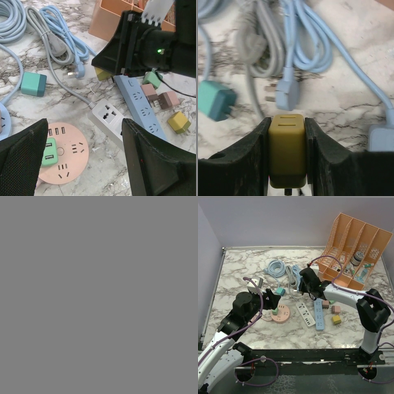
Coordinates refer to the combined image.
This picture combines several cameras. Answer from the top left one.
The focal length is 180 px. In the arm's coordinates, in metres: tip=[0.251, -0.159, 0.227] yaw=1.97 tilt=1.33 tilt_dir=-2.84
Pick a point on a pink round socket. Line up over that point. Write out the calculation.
Pink round socket: pixel (68, 153)
Where the gripper would land: (56, 149)
Gap right in the image ≈ 0.029 m
Gap up in the image ≈ 0.003 m
Image right, in the arm's axes = (cos(yaw), sin(yaw)) = (cos(1.97), sin(1.97)) = (-0.389, 0.921)
Image up, in the arm's axes = (-sin(yaw), cos(yaw)) = (-0.921, -0.389)
Move = gap right × image right + gap up × image up = 0.029 × (-0.389, 0.921) + 0.003 × (-0.921, -0.389) = (-0.014, 0.026) m
Target = tip + move = (0.251, -0.159) + (-0.014, 0.026) = (0.237, -0.133) m
Distance to move = √((-0.014)² + 0.026²) = 0.030 m
Lined up before the move (within 0.02 m)? 0.030 ≥ 0.02, so no
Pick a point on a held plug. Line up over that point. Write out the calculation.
Held plug: pixel (102, 74)
Where the gripper would land: (56, 149)
Gap right in the image ≈ 0.078 m
Gap up in the image ≈ 0.145 m
Image right, in the arm's axes = (cos(yaw), sin(yaw)) = (cos(1.97), sin(1.97)) = (-0.389, 0.921)
Image up, in the arm's axes = (-sin(yaw), cos(yaw)) = (-0.921, -0.389)
Move = gap right × image right + gap up × image up = 0.078 × (-0.389, 0.921) + 0.145 × (-0.921, -0.389) = (-0.164, 0.015) m
Target = tip + move = (0.251, -0.159) + (-0.164, 0.015) = (0.087, -0.144) m
Distance to move = √((-0.164)² + 0.015²) = 0.165 m
Lined up before the move (within 0.02 m)? 0.165 ≥ 0.02, so no
